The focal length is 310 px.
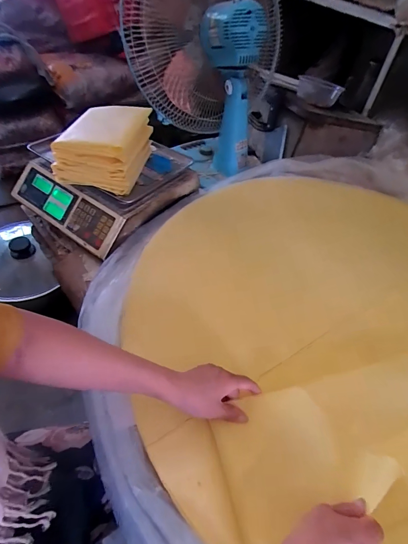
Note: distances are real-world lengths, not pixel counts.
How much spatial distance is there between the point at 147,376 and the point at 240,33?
0.670 m

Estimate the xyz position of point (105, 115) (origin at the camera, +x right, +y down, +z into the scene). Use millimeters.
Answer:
(-204, -322, 636)

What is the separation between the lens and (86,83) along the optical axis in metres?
1.347

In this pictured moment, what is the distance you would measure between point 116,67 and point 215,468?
64.17 inches

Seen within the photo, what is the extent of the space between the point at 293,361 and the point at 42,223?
0.648 m

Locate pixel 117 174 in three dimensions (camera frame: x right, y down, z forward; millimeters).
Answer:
(-171, -192, 608)

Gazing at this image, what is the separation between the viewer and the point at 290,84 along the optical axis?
95.3cm

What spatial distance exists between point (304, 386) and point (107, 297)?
0.365 meters

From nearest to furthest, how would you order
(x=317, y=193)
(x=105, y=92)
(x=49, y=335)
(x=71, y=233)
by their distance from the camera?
(x=49, y=335) → (x=71, y=233) → (x=317, y=193) → (x=105, y=92)

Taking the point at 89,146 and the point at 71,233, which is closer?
the point at 89,146

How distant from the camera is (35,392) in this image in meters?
0.890

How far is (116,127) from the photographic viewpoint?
0.608 meters

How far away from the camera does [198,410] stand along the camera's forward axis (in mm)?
400

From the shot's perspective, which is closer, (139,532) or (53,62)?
(139,532)

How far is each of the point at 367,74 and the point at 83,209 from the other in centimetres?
105.1

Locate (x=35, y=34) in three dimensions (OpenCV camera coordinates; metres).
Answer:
(-0.778, -1.097, 1.428)

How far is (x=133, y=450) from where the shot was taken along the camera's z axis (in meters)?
0.436

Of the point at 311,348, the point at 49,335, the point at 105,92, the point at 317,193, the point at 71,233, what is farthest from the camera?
the point at 105,92

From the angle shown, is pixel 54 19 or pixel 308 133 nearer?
pixel 308 133

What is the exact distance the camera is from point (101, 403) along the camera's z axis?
46.1 cm

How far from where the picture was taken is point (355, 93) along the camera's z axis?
3.797 ft

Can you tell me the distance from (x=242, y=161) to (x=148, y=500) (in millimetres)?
739

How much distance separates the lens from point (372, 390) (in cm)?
47.4
